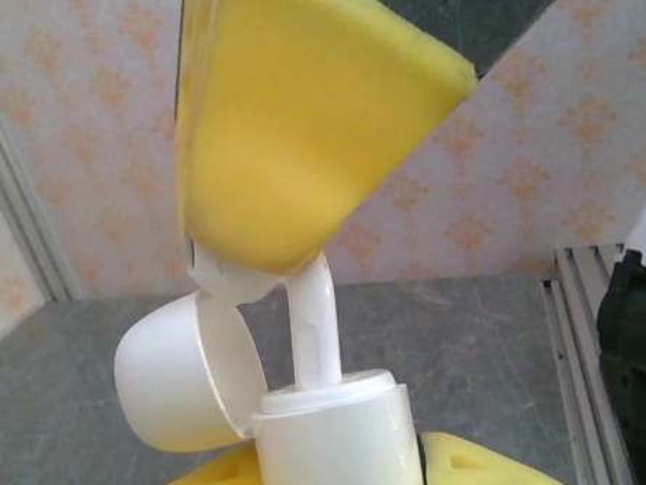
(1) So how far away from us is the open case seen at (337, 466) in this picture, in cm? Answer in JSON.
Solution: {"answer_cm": 6}
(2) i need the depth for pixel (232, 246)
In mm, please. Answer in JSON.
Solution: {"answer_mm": 74}
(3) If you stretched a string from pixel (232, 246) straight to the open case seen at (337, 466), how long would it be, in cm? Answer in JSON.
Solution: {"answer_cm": 3}
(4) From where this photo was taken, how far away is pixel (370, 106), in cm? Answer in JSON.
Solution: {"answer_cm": 7}
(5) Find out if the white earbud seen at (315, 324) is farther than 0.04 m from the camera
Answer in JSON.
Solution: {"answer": true}
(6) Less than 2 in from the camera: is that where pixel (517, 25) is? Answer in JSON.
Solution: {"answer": false}
